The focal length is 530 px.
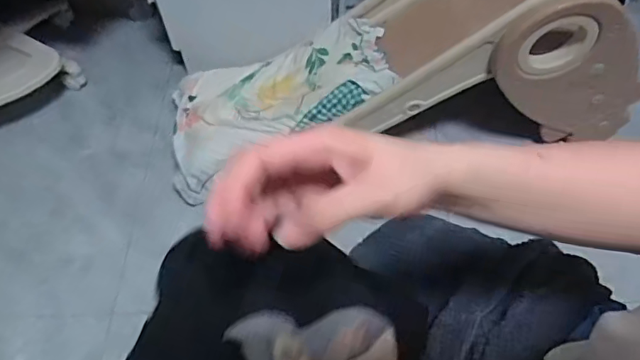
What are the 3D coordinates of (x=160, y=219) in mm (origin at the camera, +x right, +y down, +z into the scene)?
(-398, 96, 1356)

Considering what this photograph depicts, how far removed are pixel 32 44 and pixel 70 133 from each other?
26.7 cm

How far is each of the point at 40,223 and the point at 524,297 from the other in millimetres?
1133

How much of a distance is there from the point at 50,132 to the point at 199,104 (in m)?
0.432

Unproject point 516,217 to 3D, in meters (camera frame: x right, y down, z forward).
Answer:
(0.142, 0.027, 0.370)

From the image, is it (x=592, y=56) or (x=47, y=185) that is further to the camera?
(x=47, y=185)

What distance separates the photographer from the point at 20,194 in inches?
51.53

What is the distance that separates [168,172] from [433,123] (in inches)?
27.99

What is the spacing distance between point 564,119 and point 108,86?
4.191 feet

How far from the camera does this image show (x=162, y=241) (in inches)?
52.38

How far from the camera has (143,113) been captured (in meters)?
1.552

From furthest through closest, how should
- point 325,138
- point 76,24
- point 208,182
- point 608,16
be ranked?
point 76,24
point 208,182
point 608,16
point 325,138

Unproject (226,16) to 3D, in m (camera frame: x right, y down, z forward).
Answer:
(-0.251, -0.445, 1.435)

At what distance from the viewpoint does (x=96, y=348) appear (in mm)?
1153

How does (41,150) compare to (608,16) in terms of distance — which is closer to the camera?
(608,16)

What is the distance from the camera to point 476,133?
1.369 meters

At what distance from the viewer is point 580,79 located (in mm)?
1176

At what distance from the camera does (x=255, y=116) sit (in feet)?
4.388

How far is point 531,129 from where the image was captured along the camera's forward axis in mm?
1339

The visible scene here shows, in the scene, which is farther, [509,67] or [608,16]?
[509,67]

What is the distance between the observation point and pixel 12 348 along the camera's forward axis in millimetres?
1126

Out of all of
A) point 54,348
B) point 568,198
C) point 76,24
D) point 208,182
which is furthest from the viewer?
point 76,24

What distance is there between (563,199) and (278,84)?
1.066 m
